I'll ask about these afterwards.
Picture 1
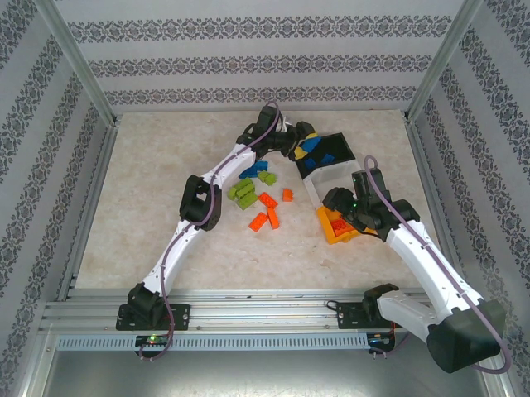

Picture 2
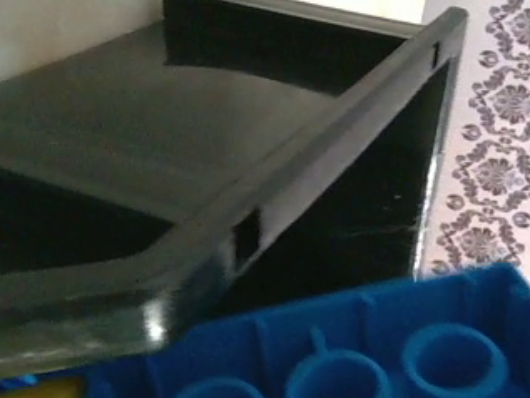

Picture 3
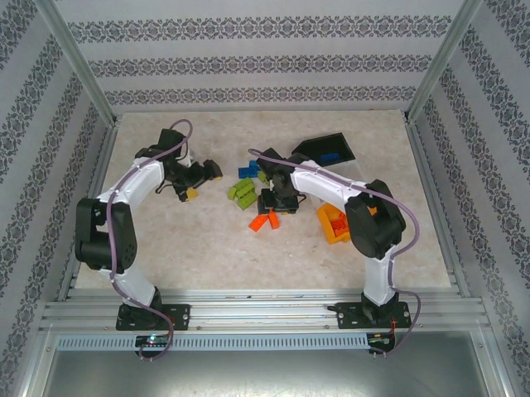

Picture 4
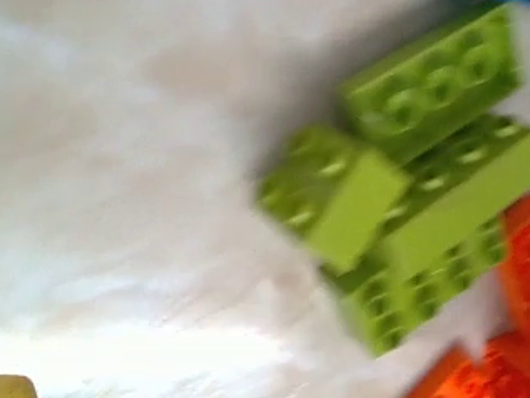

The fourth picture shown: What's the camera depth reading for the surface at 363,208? 7.1 inches.
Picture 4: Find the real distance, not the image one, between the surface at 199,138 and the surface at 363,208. 1.9 inches.
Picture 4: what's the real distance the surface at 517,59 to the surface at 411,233 2.8 inches.
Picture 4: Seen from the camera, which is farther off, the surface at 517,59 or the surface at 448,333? The surface at 448,333.
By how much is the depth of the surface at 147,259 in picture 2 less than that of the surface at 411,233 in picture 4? 4.7 inches.
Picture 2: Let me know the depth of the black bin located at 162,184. 3.3 inches.
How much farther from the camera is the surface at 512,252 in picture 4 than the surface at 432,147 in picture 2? 2.3 inches.
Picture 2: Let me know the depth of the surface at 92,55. 6.1 inches.
